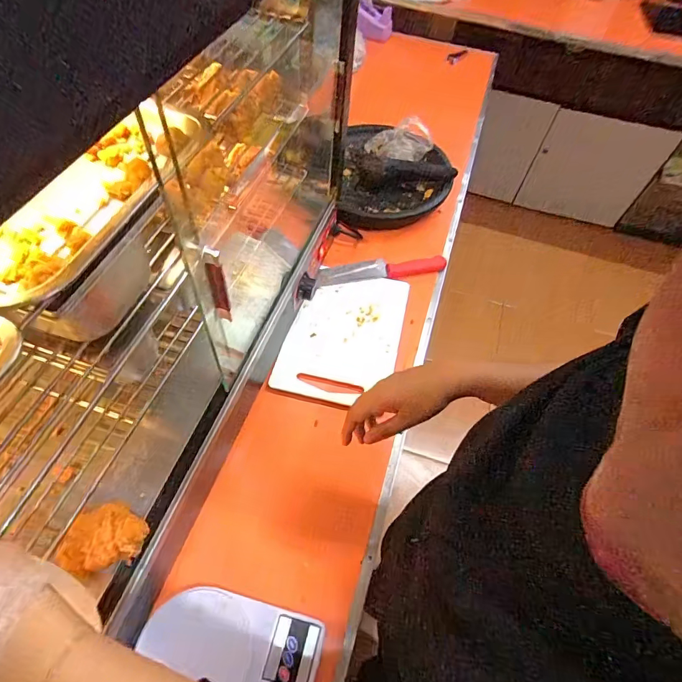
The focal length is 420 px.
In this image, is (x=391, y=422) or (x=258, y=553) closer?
(x=391, y=422)

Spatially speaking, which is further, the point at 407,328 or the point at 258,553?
the point at 407,328

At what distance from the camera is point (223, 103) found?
1.865 feet

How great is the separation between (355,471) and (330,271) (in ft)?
1.360

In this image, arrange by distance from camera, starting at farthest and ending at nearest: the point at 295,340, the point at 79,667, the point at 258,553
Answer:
the point at 295,340
the point at 258,553
the point at 79,667

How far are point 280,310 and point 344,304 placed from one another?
0.153m

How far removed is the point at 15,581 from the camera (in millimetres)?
269

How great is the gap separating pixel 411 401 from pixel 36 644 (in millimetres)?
378

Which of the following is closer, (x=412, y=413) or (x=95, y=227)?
(x=95, y=227)

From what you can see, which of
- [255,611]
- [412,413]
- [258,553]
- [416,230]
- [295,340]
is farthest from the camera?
[416,230]

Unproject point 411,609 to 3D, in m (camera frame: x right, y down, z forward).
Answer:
(0.093, 0.359, 0.564)

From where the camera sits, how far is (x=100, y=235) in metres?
0.311

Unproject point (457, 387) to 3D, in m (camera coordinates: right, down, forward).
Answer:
(0.134, 0.054, 0.487)

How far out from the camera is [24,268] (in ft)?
0.999

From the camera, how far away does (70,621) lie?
10.82 inches

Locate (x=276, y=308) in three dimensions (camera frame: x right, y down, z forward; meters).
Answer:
(-0.114, -0.057, 0.748)

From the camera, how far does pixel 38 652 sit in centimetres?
25.5

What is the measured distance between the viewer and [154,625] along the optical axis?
0.518 meters

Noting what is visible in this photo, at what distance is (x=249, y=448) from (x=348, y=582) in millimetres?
248

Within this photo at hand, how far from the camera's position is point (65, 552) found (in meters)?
0.439

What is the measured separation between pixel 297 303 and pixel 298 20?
16.60 inches

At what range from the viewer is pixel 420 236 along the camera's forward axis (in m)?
1.015

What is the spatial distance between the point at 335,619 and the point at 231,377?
405 millimetres
